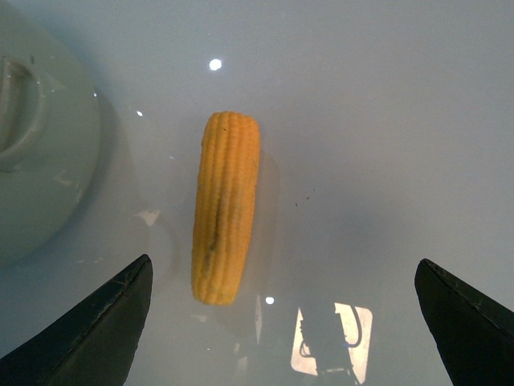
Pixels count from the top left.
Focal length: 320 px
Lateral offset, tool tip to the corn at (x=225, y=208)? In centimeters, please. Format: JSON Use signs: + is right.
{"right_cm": -3.3}
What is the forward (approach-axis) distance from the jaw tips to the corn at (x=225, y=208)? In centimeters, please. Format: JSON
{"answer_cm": 13.1}
